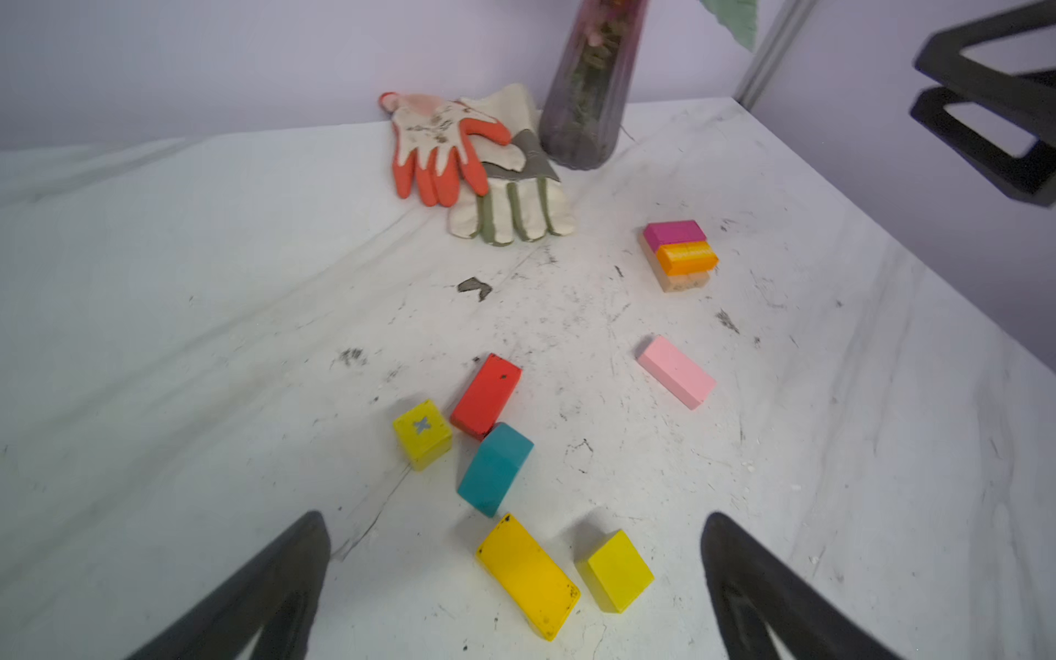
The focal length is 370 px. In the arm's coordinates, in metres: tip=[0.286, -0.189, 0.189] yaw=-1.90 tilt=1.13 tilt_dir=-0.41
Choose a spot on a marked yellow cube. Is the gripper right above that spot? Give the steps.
Marked yellow cube: pixel (421, 435)
Where the gripper would land: (467, 596)
Offset right in the image ≈ -0.039 m
Offset up in the image ≈ 0.080 m
Image right, in the arm's axes = (cos(yaw), sin(yaw)) = (cos(-1.90), sin(-1.90)) = (-0.323, -0.946)
Image up, in the arm's axes = (-sin(yaw), cos(yaw)) = (0.946, -0.323)
Move = offset right × image right + offset up × image up = -0.039 × (-0.323, -0.946) + 0.080 × (0.946, -0.323) = (0.088, 0.011) m
New position = tip + move = (0.286, -0.189) + (0.088, 0.011) = (0.374, -0.178) m
Length of the move = √(0.088² + 0.011²) = 0.089 m
Lined up (within 0.02 m)? 0.089 ≥ 0.02, so no
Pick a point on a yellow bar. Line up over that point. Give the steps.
Yellow bar: pixel (528, 573)
Where the gripper would land: (467, 596)
Offset right in the image ≈ 0.032 m
Offset up in the image ≈ 0.009 m
Image right, in the arm's axes = (cos(yaw), sin(yaw)) = (cos(-1.90), sin(-1.90)) = (-0.323, -0.946)
Image up, in the arm's axes = (-sin(yaw), cos(yaw)) = (0.946, -0.323)
Move = offset right × image right + offset up × image up = 0.032 × (-0.323, -0.946) + 0.009 × (0.946, -0.323) = (-0.002, -0.033) m
New position = tip + move = (0.286, -0.189) + (-0.002, -0.033) = (0.284, -0.222) m
Length of the move = √((-0.002)² + (-0.033)²) = 0.033 m
Lined up before the move (within 0.02 m)? 0.033 ≥ 0.02, so no
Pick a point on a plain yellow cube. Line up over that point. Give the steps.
Plain yellow cube: pixel (616, 570)
Where the gripper would land: (467, 596)
Offset right in the image ≈ 0.084 m
Offset up in the image ≈ 0.011 m
Image right, in the arm's axes = (cos(yaw), sin(yaw)) = (cos(-1.90), sin(-1.90)) = (-0.323, -0.946)
Image up, in the arm's axes = (-sin(yaw), cos(yaw)) = (0.946, -0.323)
Move = offset right × image right + offset up × image up = 0.084 × (-0.323, -0.946) + 0.011 × (0.946, -0.323) = (-0.017, -0.083) m
New position = tip + move = (0.286, -0.189) + (-0.017, -0.083) = (0.269, -0.272) m
Length of the move = √((-0.017)² + (-0.083)²) = 0.085 m
Lined up before the move (within 0.02 m)? 0.085 ≥ 0.02, so no
